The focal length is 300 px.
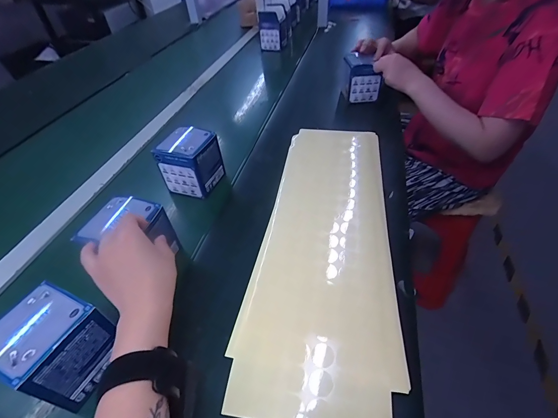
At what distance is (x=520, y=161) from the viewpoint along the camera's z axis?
4.076 ft

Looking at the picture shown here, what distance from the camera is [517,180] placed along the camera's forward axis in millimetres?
1302

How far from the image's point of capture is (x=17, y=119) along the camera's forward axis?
36.29 inches

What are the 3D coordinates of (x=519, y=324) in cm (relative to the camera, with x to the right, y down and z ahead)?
(96.0, 46.2, 116.3)

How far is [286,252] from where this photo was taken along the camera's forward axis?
0.434m

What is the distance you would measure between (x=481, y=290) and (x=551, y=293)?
24.8 centimetres

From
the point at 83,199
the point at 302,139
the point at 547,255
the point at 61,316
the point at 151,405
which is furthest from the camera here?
the point at 547,255

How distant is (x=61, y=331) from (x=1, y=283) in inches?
9.91

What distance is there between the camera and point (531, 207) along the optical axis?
1.350 m

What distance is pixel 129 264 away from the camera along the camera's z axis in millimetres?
280

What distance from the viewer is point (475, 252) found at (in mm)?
1419

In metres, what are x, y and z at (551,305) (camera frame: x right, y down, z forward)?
(1.077, 0.383, 1.154)

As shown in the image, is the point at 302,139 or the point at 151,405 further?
the point at 302,139

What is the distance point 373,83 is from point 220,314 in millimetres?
647

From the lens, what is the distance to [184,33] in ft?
4.494

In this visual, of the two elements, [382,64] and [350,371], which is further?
[382,64]

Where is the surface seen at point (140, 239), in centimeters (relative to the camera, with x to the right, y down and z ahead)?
(-13.8, 3.0, 29.8)

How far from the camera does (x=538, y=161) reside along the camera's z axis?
4.104ft

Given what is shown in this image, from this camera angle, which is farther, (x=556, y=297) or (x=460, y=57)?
(x=556, y=297)

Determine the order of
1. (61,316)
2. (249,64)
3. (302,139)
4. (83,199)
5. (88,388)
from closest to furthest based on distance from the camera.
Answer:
(61,316) < (88,388) < (83,199) < (302,139) < (249,64)

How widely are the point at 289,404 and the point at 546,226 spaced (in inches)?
63.77

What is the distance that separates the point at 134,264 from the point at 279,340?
179 mm

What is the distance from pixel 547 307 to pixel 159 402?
4.940 ft
